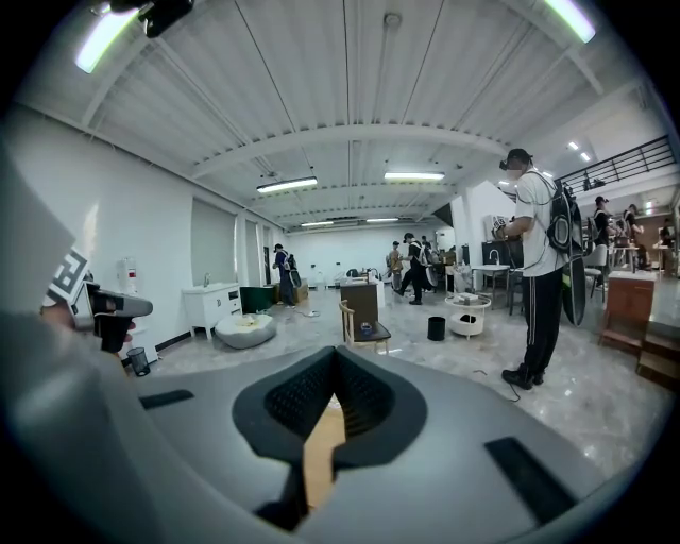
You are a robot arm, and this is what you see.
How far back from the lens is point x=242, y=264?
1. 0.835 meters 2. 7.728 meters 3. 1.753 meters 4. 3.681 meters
4.
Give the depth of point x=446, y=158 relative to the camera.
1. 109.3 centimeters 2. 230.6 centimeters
2.
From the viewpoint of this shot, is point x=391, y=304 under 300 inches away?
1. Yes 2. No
1.
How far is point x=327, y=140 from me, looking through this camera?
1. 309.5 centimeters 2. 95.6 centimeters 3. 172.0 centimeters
3.
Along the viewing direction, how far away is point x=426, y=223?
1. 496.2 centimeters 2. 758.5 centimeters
1.
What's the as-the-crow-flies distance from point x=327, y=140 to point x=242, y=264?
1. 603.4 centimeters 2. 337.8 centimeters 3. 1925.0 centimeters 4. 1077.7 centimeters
2.
